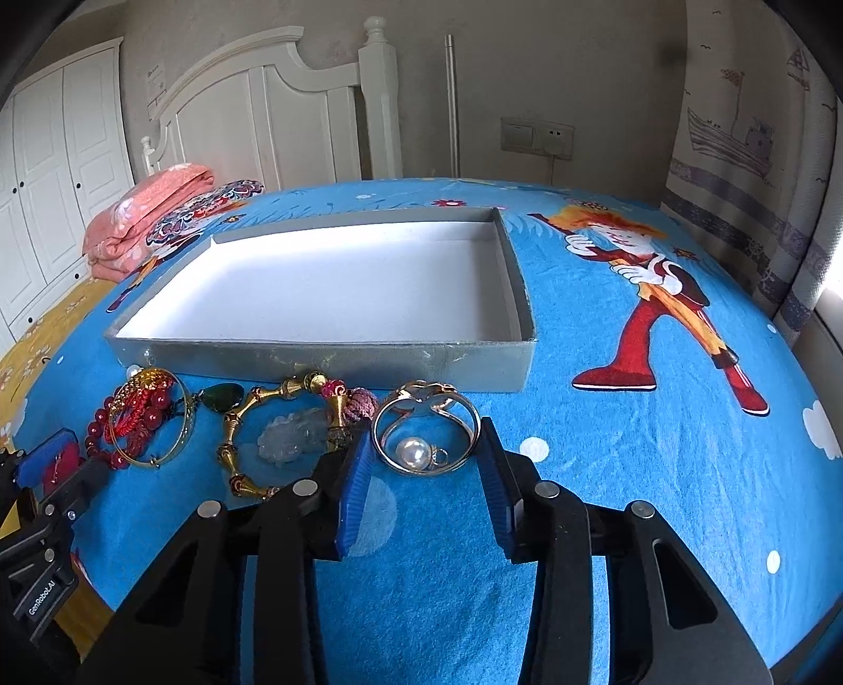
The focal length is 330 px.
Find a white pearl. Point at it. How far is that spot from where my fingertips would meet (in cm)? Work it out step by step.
Where the fingertips would meet: at (426, 438), depth ~ 12.9 cm
White pearl: at (414, 452), depth ~ 11.8 cm
Forward = object depth - fingertip depth = 11.8 - 12.9 = -1.1 cm
Right of the fingertips ~ -0.5 cm
Down from the fingertips ~ 0.3 cm
Straight-line distance = sqrt(forward**2 + right**2 + down**2) = sqrt((-1.1)**2 + (-0.5)**2 + 0.3**2) = 1.2 cm
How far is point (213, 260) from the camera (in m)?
0.27
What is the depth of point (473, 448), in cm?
12.1
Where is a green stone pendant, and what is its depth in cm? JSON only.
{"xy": [221, 398], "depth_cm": 14.7}
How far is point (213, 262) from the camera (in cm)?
27.0
